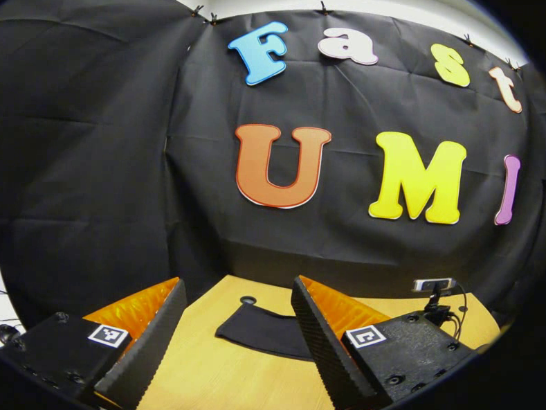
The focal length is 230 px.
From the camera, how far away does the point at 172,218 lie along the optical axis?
79.8cm

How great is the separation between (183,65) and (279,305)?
3.684 ft

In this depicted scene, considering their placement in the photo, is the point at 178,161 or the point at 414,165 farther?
the point at 178,161

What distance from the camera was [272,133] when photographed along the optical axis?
0.716m

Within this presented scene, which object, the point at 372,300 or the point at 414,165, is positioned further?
the point at 372,300

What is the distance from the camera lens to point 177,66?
0.694 meters

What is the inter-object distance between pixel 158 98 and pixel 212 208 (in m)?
0.528

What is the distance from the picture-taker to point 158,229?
77.3 cm

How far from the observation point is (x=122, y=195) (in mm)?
628

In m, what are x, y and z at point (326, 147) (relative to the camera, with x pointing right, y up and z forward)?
(0.175, 0.202, 0.668)

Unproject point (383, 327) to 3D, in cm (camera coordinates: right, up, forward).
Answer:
(5.0, -6.1, 7.5)

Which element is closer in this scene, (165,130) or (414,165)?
(414,165)

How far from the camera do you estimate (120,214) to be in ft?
2.067

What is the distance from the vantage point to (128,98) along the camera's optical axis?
1.832 feet

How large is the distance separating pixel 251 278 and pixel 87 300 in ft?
2.128

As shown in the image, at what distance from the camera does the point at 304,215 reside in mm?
698

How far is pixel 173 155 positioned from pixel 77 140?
1.222ft

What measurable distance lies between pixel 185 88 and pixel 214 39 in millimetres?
359

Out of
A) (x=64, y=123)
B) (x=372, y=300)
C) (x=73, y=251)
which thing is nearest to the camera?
(x=64, y=123)

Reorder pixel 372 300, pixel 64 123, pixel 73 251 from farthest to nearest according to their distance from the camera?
1. pixel 372 300
2. pixel 73 251
3. pixel 64 123

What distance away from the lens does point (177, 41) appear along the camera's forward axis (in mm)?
643

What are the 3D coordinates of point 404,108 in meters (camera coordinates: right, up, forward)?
(0.449, 0.345, 0.574)

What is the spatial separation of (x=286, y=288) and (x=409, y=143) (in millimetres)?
706
